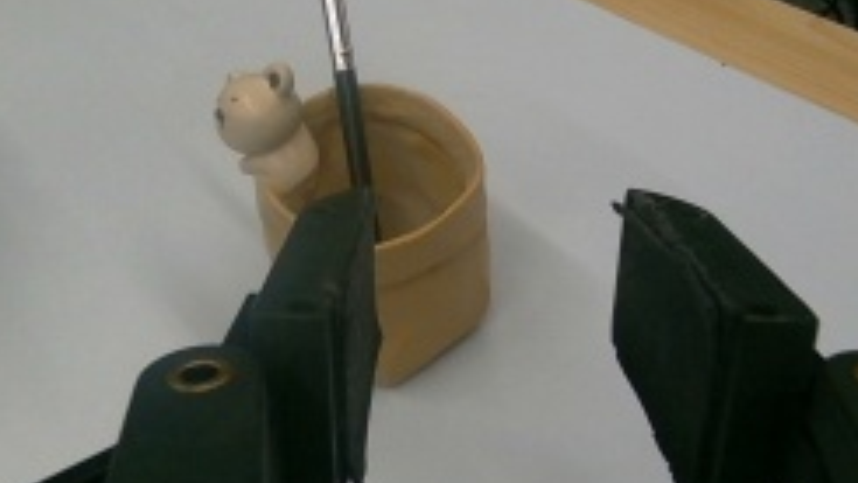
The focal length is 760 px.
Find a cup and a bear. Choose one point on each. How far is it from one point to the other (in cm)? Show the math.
Cup: at (432, 253), depth: about 22.4 cm
Bear: at (260, 127), depth: about 22.6 cm
Gap in the image plane: about 6.3 cm
Depth gap = 22.6 - 22.4 = 0.2 cm
Straight-line distance = sqrt(gap in the image plane^2 + depth gap^2) = sqrt(6.3^2 + 0.2^2) = 6.3 cm
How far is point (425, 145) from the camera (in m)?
0.267
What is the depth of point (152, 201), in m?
0.344
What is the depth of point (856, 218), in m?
0.305
